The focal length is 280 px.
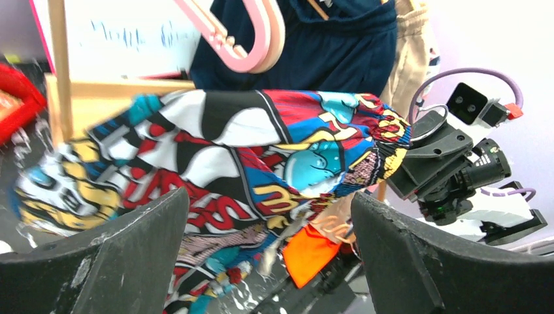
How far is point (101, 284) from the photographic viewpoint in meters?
0.073

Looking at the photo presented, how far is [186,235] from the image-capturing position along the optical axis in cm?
29.6

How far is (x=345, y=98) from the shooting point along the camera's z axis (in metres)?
0.242

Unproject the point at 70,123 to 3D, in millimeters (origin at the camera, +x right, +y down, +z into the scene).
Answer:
(-361, -65, 501)

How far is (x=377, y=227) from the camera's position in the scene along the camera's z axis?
0.110m

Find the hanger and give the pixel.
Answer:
[333, 226]

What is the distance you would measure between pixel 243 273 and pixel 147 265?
0.490m

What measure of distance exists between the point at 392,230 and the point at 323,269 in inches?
24.20

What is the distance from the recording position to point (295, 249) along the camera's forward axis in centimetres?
64.5

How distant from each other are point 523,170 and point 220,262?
0.725 meters

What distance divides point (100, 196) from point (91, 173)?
27 mm

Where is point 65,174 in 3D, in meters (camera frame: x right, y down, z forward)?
(-0.184, 0.013, 0.248)

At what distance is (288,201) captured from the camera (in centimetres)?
24.2

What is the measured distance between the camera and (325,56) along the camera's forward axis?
1.717ft

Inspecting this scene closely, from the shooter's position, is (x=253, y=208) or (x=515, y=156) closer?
(x=253, y=208)

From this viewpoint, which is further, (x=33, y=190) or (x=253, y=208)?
(x=33, y=190)

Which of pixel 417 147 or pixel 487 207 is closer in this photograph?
pixel 417 147

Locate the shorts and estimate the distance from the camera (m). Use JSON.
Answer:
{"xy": [229, 157], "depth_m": 0.221}

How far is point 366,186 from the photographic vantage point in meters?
0.277
